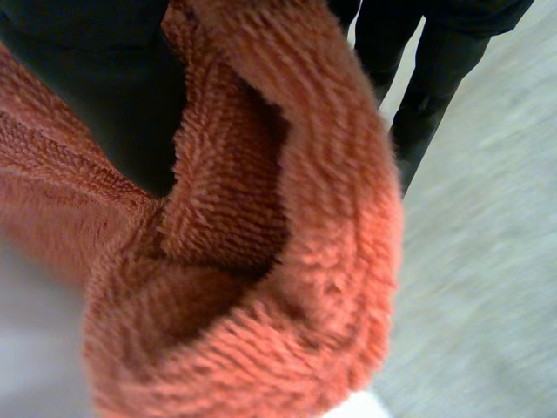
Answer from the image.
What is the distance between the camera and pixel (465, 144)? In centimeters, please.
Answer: ~49.0 cm
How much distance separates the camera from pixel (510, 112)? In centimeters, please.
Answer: ~47.4 cm
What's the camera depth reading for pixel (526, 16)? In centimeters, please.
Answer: ~48.9 cm
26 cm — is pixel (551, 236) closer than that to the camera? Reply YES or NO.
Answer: NO
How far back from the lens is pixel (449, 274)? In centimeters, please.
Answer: ~46.7 cm
